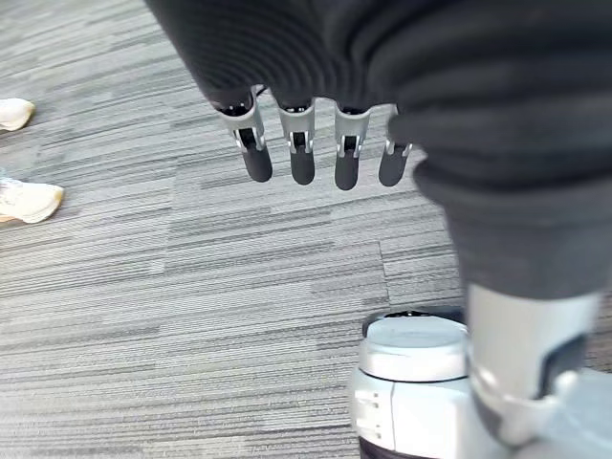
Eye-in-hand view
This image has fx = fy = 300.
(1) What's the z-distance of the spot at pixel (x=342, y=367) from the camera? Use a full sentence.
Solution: In camera coordinates, the spot at pixel (x=342, y=367) has a depth of 21.6 inches.
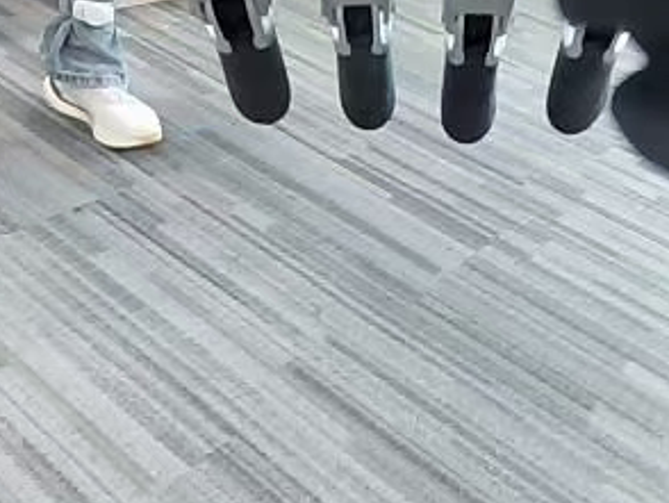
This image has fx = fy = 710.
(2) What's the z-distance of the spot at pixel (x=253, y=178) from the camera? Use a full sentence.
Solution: In camera coordinates, the spot at pixel (x=253, y=178) has a depth of 46.8 inches.
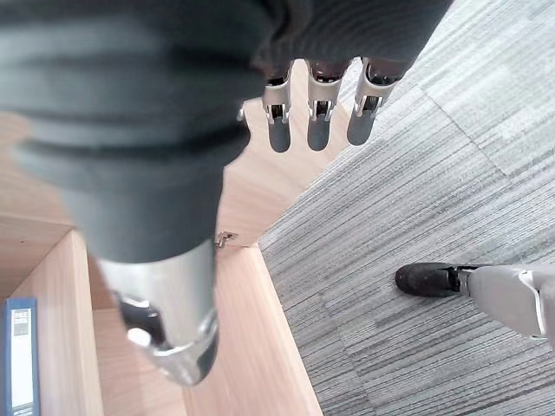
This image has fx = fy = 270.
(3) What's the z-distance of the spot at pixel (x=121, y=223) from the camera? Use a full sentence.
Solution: In camera coordinates, the spot at pixel (x=121, y=223) has a depth of 2.5 inches.
